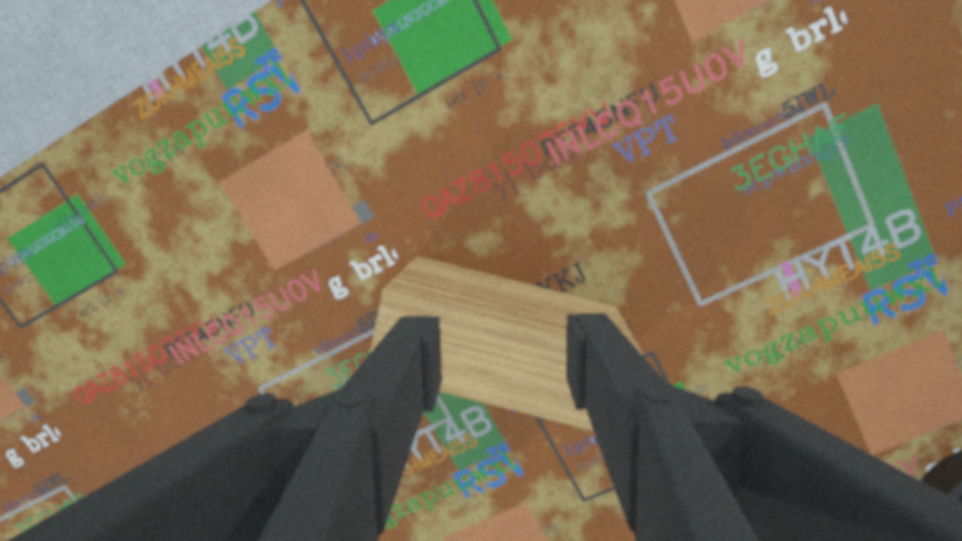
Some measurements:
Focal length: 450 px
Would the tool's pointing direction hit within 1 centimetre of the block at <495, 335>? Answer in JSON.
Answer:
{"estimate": false}
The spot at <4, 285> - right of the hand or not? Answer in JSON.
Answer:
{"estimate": false}
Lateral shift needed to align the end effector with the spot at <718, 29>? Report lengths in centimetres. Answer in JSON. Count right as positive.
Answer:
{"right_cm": 11.8}
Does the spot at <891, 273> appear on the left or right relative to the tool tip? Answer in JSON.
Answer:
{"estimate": "right"}
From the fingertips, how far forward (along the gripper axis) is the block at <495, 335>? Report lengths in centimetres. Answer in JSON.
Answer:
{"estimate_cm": 8.4}
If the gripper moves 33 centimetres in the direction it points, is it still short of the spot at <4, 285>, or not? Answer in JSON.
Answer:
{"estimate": false}
